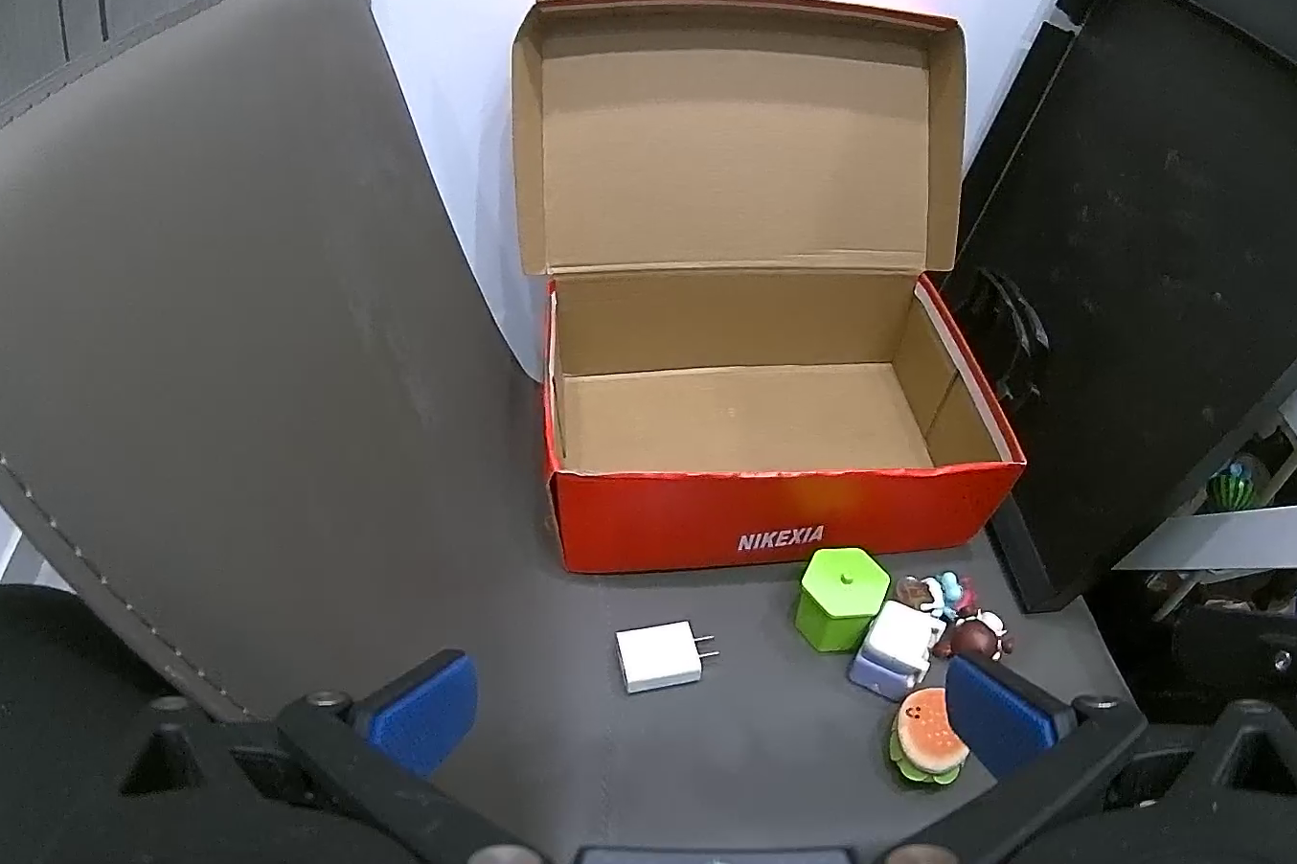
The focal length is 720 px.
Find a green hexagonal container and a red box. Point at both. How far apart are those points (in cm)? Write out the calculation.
Green hexagonal container: at (842, 598), depth ≈ 42.8 cm
Red box: at (740, 173), depth ≈ 49.6 cm
Offset across the image ≈ 30.3 cm
Depth offset = 49.6 - 42.8 = 6.8 cm
Distance = √(offset across the image² + depth offset²) = √(30.3² + 6.8²) = 31.1 cm
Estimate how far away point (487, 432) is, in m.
0.45
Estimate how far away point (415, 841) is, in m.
0.06
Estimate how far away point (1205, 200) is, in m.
0.36
